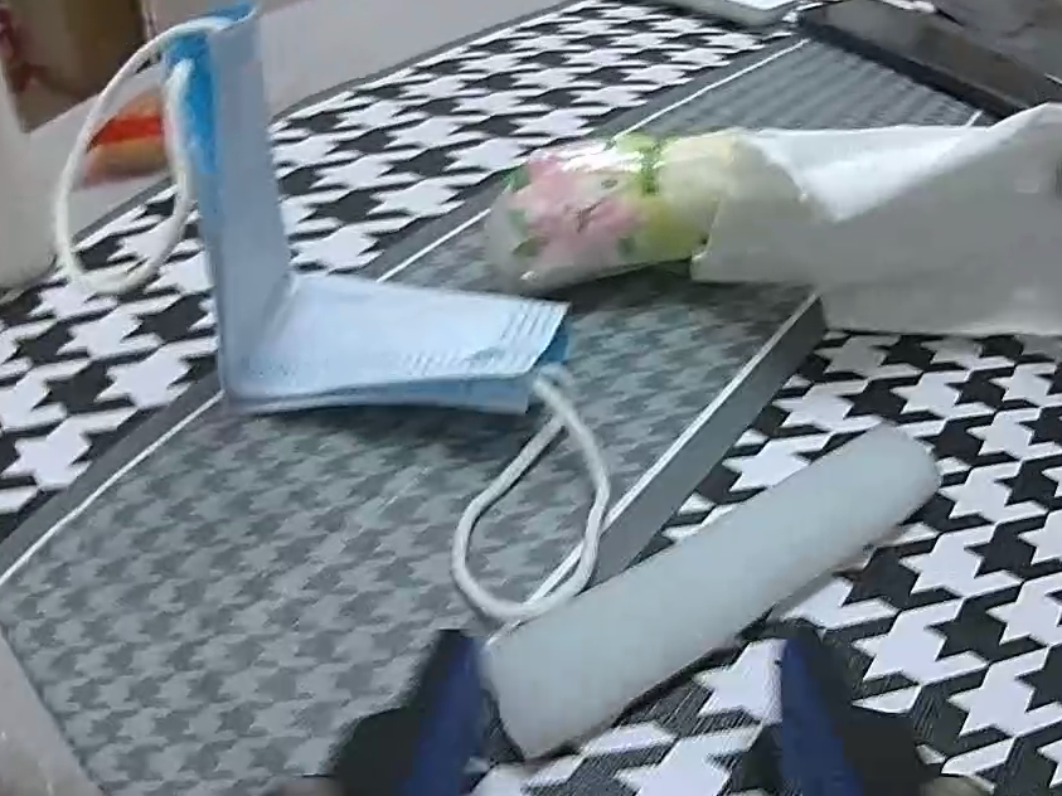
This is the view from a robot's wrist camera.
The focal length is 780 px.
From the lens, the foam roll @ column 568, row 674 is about 13.0cm away.
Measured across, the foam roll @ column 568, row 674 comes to 2.1cm.
